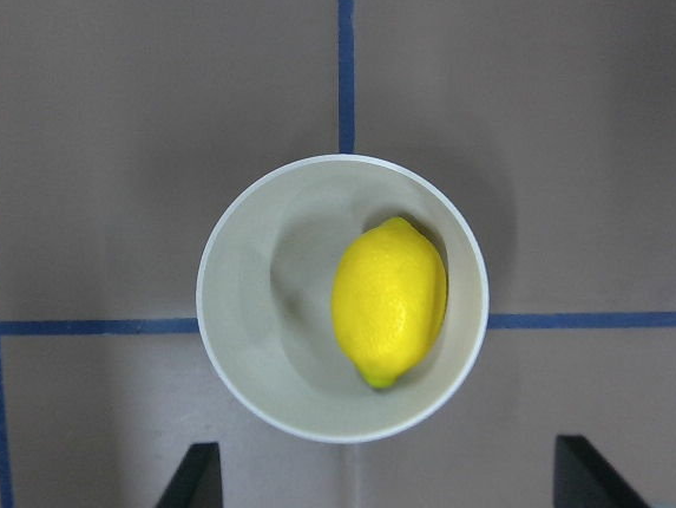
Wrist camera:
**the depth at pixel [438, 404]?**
11.2 in

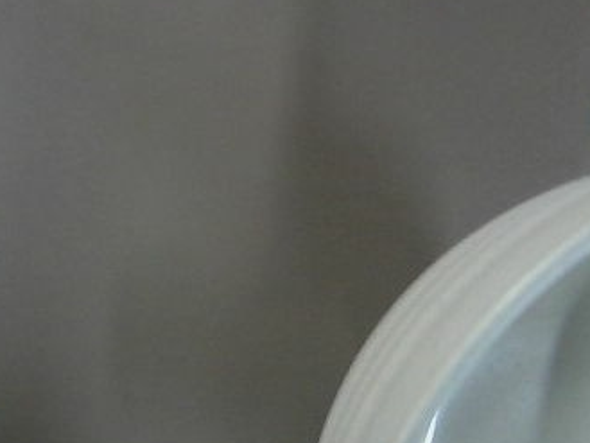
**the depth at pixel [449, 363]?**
4.9 in

